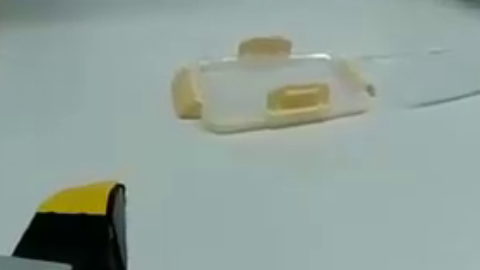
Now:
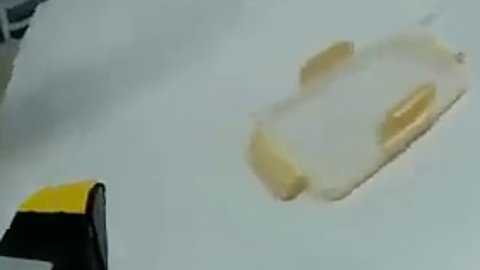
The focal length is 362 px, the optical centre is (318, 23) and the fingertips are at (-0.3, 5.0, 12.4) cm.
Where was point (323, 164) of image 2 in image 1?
[221, 108]
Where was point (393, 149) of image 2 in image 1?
[280, 120]
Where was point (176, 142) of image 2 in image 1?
[128, 58]
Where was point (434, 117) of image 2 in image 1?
[327, 116]
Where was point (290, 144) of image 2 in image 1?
[201, 81]
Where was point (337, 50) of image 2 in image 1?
[276, 42]
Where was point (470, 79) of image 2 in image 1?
[374, 107]
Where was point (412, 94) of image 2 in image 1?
[309, 86]
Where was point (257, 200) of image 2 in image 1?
[160, 113]
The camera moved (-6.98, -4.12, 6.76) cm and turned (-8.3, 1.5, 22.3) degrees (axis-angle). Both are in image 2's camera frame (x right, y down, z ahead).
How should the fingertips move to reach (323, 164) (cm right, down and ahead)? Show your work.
In image 1: (221, 108)
Lens distortion: small
Without the rotation = (221, 108) rotated by (8.3, -1.5, -22.3) degrees = (243, 87)
Parallax in x = 243 - 323 = -80 px
Pixels from centre = 243 - 318 = -75 px
Depth = (focal length × move right - pixels from centre × move ahead) / parallax = (362 × (-6.98) - (-75) × 6.76) / (-80) = (-2526.76 - (-507)) / (-80) = -2019.76 / (-80) = 25.2 cm
Right of the camera ≈ 0.4 cm
Down from the camera ≈ 10.4 cm
Offset = (right, down, depth) - fingertips = (0.4, 10.4, 25.2) - (-0.3, 5.0, 12.4) = (0.7, 5.4, 12.8) cm
Would closing now pinch that exact spot? no
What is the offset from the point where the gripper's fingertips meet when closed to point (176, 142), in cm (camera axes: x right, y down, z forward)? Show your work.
In image 1: (128, 58)
Lens distortion: significant, but it mostly cancels in the depth
Without the rotation = (128, 58) rotated by (8.3, -1.5, -22.3) degrees = (137, 78)
Parallax in y = 78 - 142 = -64 px
Pixels from centre = 78 - 23 = 55 px
Depth = (focal length × move down - pixels from centre × move ahead) / parallax = (362 × (-4.12) - 55 × 6.76) / (-64) = (-1491.44 - 371.8) / (-64) = -1863.24 / (-64) = 29.1 cm
Right of the camera ≈ -12.6 cm
Down from the camera ≈ 10.5 cm
Offset = (right, down, depth) - fingertips = (-12.6, 10.5, 29.1) - (-0.3, 5.0, 12.4) = (-12.3, 5.5, 16.7) cm
Would closing now pinch that exact spot? no
